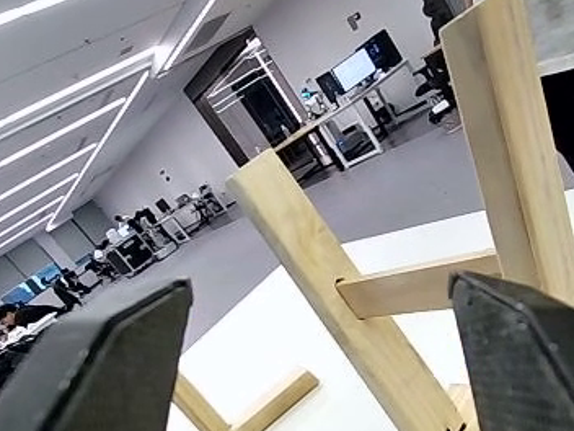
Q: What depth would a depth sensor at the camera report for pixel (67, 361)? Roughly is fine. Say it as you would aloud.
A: Seven centimetres.
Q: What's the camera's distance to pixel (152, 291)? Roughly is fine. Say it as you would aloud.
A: Nine centimetres.
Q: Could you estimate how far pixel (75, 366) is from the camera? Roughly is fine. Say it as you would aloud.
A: Seven centimetres.
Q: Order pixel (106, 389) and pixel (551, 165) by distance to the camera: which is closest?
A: Pixel (106, 389).
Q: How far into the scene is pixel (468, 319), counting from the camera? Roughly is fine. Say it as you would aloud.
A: Nine centimetres.
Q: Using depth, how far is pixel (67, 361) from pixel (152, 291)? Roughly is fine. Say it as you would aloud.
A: Two centimetres.
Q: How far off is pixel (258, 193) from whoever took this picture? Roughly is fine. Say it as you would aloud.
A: Twenty-nine centimetres.
